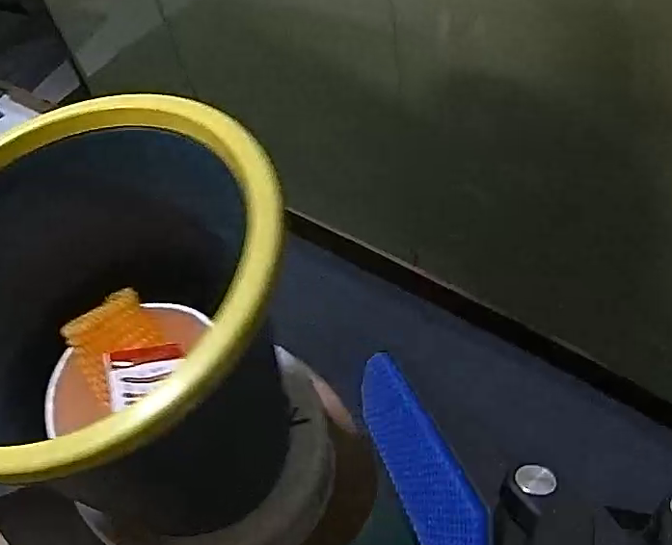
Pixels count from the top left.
1. Along the viewing direction, how far away is the point at (521, 514)? (in cm)
approx. 7.9 cm
2. Along the viewing direction, how far away is the point at (362, 191)? (in cm)
approx. 86.2 cm
3. Along the viewing direction, how far away is the point at (62, 446)? (in cm)
approx. 19.6 cm
4. Along the viewing direction, how far away is the point at (302, 35)? (in cm)
approx. 68.6 cm
5. Along the viewing direction, how far away is the point at (438, 90)? (in cm)
approx. 63.0 cm
6. Along the viewing direction, how far away is the point at (624, 40)? (in cm)
approx. 44.5 cm
7. what is distance between the point at (362, 191) and the point at (438, 90)
(in cm)
approx. 25.7 cm
